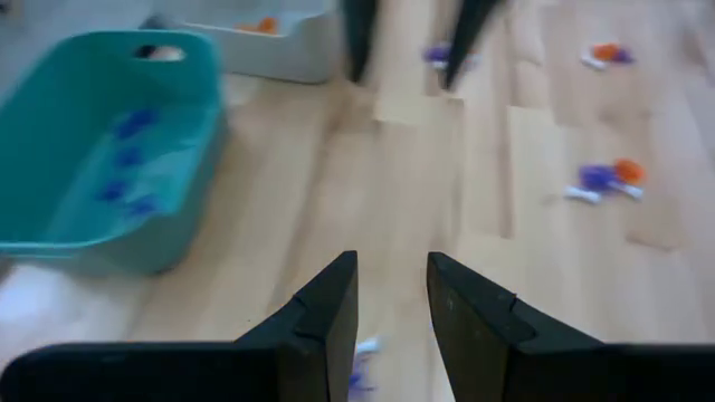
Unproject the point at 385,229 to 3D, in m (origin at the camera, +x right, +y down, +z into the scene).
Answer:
(0.020, 0.020, 0.293)

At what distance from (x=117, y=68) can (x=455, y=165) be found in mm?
323

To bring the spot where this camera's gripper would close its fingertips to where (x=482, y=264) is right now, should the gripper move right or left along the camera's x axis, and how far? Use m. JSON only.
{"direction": "right", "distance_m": 0.082}

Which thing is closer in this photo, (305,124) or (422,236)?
(422,236)

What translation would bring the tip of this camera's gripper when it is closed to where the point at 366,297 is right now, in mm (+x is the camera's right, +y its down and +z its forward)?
(-6, 49, 154)

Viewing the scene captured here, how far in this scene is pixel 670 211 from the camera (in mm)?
297

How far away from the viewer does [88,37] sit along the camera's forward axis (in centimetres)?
30.8

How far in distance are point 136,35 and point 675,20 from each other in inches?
23.52

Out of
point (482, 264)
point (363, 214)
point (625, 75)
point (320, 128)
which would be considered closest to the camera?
point (482, 264)

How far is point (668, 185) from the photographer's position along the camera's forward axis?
1.019 ft

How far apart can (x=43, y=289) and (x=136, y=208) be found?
86 mm

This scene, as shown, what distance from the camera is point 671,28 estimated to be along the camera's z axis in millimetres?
430

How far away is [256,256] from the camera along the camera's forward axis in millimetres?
282

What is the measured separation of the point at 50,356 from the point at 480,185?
31.2 cm

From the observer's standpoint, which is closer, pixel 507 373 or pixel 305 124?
pixel 507 373

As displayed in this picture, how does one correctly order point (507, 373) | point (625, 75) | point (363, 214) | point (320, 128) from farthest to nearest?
point (625, 75) → point (320, 128) → point (363, 214) → point (507, 373)

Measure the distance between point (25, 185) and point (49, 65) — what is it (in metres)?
0.10

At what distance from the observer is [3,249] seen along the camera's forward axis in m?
0.20

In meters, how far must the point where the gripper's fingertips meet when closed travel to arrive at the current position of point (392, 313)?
0.16

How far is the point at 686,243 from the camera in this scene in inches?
11.08

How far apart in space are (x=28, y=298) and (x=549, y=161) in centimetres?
43.6

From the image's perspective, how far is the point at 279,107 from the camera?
369 millimetres

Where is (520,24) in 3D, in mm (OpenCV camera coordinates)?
(196, -222, 442)

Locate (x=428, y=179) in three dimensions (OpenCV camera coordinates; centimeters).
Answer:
(5.9, -2.2, 31.9)

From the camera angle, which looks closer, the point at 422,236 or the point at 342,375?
the point at 342,375

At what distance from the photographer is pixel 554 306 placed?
10.13 inches

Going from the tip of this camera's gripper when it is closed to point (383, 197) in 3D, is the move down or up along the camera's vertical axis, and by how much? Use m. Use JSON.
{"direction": "up", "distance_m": 0.025}
